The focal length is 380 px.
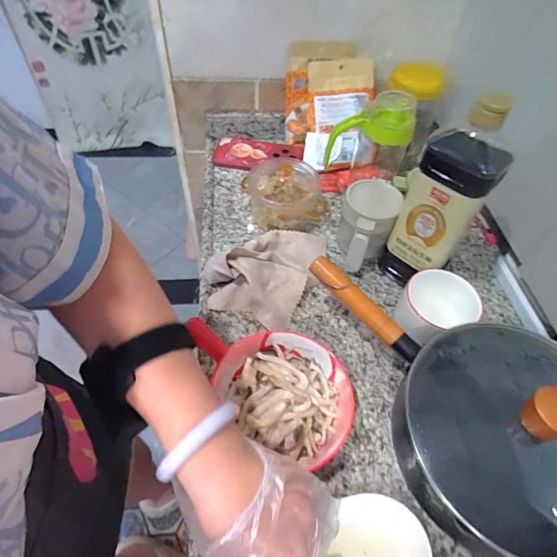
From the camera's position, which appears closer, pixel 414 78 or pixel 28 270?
pixel 28 270

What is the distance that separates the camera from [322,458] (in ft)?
1.249

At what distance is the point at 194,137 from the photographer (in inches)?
29.66

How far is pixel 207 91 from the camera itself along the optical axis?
2.230 feet

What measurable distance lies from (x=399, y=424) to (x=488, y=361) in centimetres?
11.8

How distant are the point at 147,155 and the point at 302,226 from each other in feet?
4.575

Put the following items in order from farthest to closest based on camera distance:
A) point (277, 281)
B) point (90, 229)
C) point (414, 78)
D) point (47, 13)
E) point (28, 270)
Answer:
point (47, 13), point (414, 78), point (277, 281), point (90, 229), point (28, 270)

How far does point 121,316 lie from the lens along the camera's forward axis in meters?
0.262

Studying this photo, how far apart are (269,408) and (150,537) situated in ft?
2.835

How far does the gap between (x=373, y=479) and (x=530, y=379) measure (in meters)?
0.187

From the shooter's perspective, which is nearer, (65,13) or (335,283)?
(335,283)

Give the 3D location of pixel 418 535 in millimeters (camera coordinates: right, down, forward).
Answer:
(128, 235, 353)

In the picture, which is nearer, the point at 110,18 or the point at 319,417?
the point at 319,417

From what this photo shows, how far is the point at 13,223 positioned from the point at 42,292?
0.160ft

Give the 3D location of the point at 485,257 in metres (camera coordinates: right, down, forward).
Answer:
(0.325, -0.033, 0.604)

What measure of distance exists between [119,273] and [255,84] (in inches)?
20.79

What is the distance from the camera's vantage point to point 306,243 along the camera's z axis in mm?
592

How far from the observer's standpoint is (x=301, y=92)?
0.665m

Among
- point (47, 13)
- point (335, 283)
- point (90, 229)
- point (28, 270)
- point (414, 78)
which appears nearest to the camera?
point (28, 270)

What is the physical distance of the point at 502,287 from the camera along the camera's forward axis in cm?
55.8

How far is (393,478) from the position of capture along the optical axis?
1.340ft

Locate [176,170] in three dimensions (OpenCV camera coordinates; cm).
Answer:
(-44.5, -46.9, 167.9)

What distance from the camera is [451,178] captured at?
0.407 metres
